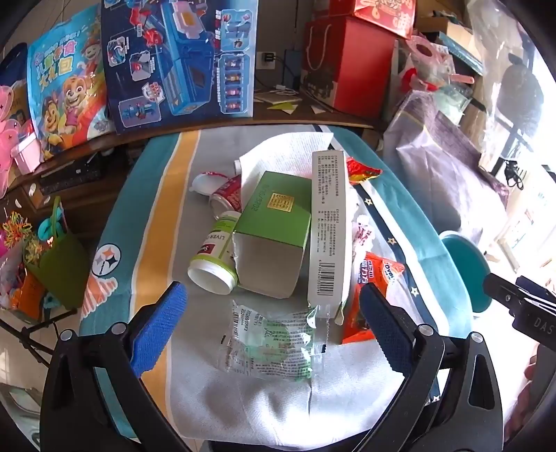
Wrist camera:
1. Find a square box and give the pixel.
275,216
